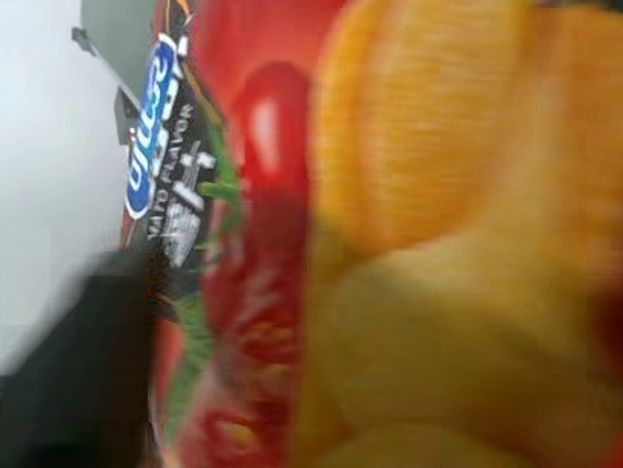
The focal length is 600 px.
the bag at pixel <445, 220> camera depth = 7.1 centimetres
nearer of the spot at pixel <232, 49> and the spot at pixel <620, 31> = the spot at pixel <620, 31>
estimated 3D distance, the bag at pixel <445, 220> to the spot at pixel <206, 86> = 6.1 centimetres
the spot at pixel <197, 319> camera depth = 10.2 centimetres
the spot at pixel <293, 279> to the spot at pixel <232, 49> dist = 4.5 centimetres
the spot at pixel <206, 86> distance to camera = 11.3 centimetres
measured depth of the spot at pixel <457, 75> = 7.2 centimetres
